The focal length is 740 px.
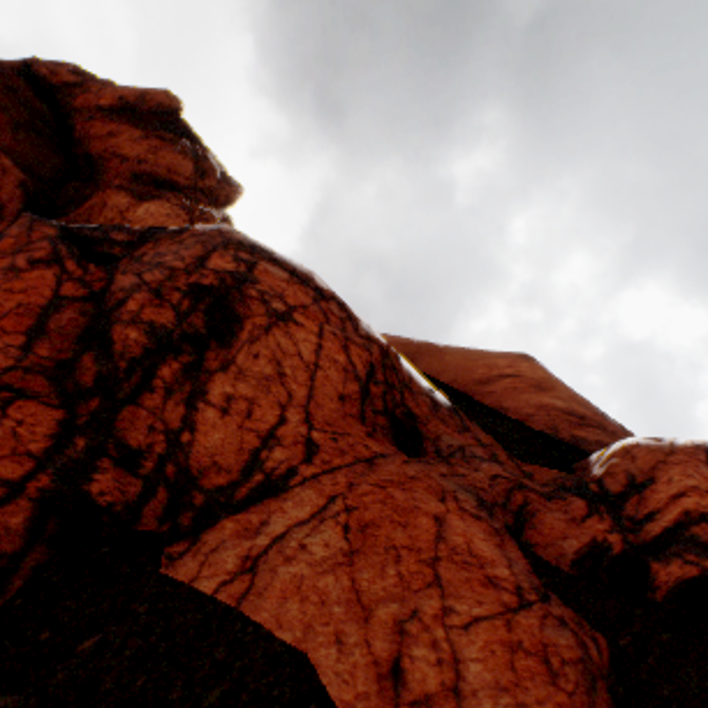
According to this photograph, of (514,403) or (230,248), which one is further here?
(514,403)

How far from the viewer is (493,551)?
5.19 meters

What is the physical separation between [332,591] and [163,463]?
1.56m

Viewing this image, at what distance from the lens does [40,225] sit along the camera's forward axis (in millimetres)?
7058

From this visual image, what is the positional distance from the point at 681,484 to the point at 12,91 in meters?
21.0

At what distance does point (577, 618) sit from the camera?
515 centimetres

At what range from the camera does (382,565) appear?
4.97 metres

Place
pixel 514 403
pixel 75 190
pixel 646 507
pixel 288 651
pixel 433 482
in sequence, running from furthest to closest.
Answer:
pixel 75 190, pixel 514 403, pixel 646 507, pixel 433 482, pixel 288 651

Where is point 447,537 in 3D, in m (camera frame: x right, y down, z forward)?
(0.67, 1.33, 5.21)

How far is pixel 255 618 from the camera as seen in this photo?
4502 millimetres

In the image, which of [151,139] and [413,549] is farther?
[151,139]

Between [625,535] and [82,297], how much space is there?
16.2ft

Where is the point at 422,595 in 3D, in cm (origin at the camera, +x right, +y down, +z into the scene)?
(45, 161, 475)

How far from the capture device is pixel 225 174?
23.4 m

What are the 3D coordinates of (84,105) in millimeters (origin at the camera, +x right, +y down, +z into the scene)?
(-7872, -7120, 22257)

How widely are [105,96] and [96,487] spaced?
65.3 ft

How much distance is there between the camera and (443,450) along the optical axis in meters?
6.81

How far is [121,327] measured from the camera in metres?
5.82

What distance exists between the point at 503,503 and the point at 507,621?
5.99 feet

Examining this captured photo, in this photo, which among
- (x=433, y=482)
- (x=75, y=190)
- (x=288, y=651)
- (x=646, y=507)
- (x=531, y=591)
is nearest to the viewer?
(x=288, y=651)

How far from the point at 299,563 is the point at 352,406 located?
1847 millimetres

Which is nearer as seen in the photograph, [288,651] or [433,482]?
[288,651]

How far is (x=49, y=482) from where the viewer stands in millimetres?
4808
